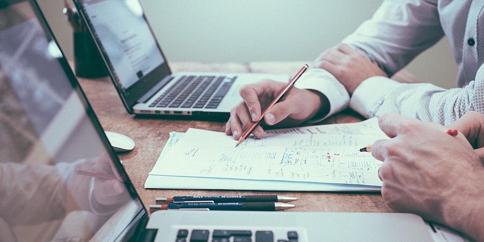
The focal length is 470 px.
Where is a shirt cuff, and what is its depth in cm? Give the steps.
Position in the image: (325, 89)
Edge pixels: (306, 71), (345, 107)
Apparent size = √((345 − 306)² + (107 − 71)²) = 53 px
True size ≈ 8.7 cm
Depth = focal length × true size ÷ apparent size = 470 × 8.7 ÷ 53 = 77.2 cm
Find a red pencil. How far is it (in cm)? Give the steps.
Position in the image: (272, 105)
Edge pixels: (235, 145), (306, 64)
Apparent size = √((306 − 235)² + (145 − 64)²) = 108 px
True size ≈ 15.4 cm
Depth = focal length × true size ÷ apparent size = 470 × 15.4 ÷ 108 = 67.0 cm
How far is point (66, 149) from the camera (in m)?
0.408
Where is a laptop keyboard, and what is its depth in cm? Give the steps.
Position in the image: (195, 93)
Edge pixels: (149, 105), (234, 81)
Apparent size = √((234 − 149)² + (105 − 81)²) = 88 px
True size ≈ 15.5 cm
Depth = focal length × true size ÷ apparent size = 470 × 15.5 ÷ 88 = 82.8 cm
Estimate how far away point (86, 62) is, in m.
0.962
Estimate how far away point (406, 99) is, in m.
0.702
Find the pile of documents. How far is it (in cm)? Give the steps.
Position in the image: (272, 161)
Edge pixels: (153, 167), (379, 161)
Apparent size = √((379 − 153)² + (167 − 161)²) = 226 px
True size ≈ 27.6 cm
Depth = focal length × true size ÷ apparent size = 470 × 27.6 ÷ 226 = 57.4 cm
